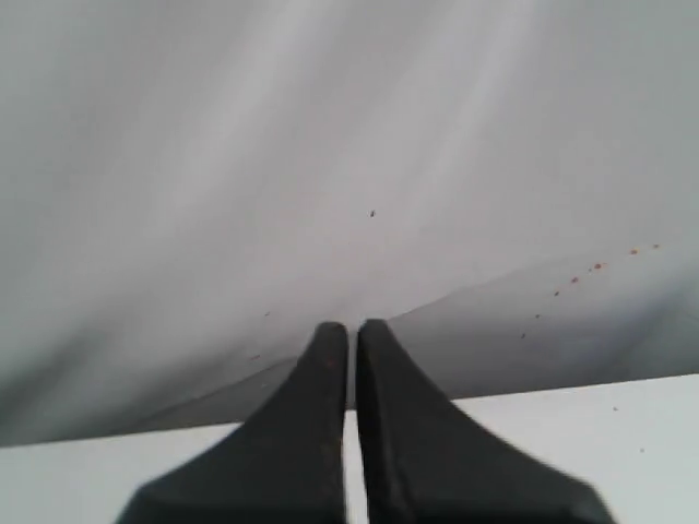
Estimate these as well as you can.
(1) How much further from the camera does point (411,283) appear to be than the grey backdrop at (328,164) (inches)?
Solution: That's about 4 inches.
(2) Depth comparison between point (535,33) and point (84,412): which is farther?
Solution: I think point (84,412).
(3) I need the actual distance from the grey backdrop at (328,164) to point (411,283), not the on-screen one. Use inches.
Solution: Just about 7 inches.
(4) What's the distance from my viewpoint to point (264,216) (inches)?
Solution: Looks like 20 inches.
(5) What's the range from the camera to point (404,152) (inches)?
Solution: 19 inches or so.
(6) If you stretched a string from point (264,216) straight to point (404,152), how long would it be (inches)?
Solution: That's roughly 6 inches.
(7) Distance from point (59,233) to point (535,33) (inches)?
Solution: About 17 inches apart.
